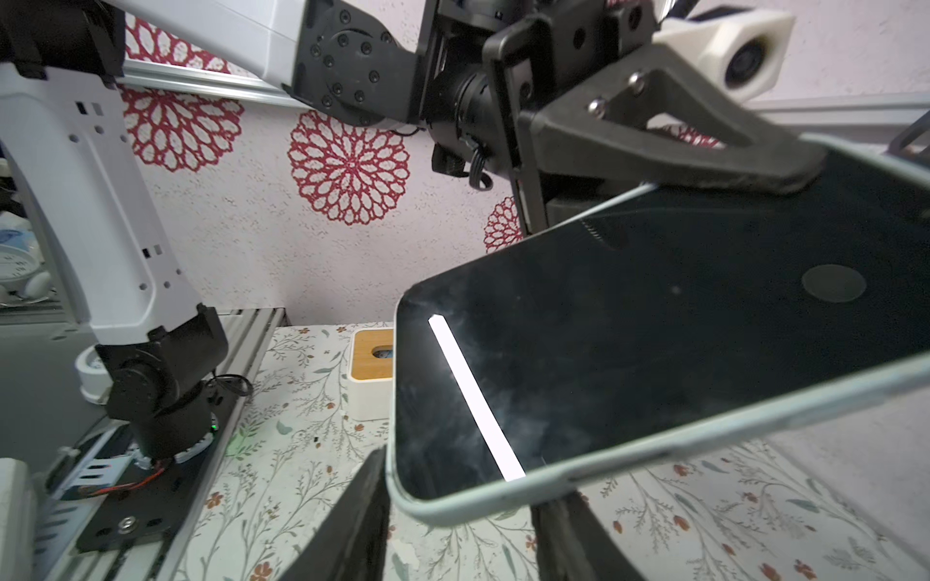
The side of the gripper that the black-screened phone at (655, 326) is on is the right.
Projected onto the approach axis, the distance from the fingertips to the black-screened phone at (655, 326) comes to 0.6 centimetres.
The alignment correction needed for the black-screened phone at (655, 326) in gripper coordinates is 4.8 centimetres to the right and 4.3 centimetres up.
